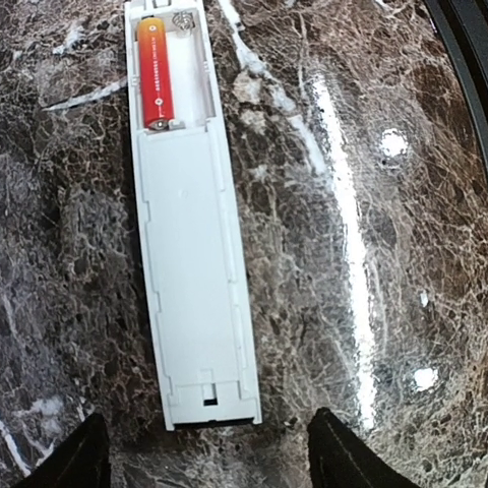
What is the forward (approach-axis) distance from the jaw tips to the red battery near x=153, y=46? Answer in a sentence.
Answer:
The approach depth from the fingertips to the red battery near x=153, y=46 is about 6.7 centimeters.
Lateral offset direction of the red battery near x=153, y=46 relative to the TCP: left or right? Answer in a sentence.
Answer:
The lateral correction needed for the red battery near x=153, y=46 is to the left.
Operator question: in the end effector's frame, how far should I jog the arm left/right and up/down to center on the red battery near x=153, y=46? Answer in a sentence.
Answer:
Aligning the claw with the red battery near x=153, y=46 in the gripper's frame takes 2.0 centimeters to the left and 10.7 centimeters up.
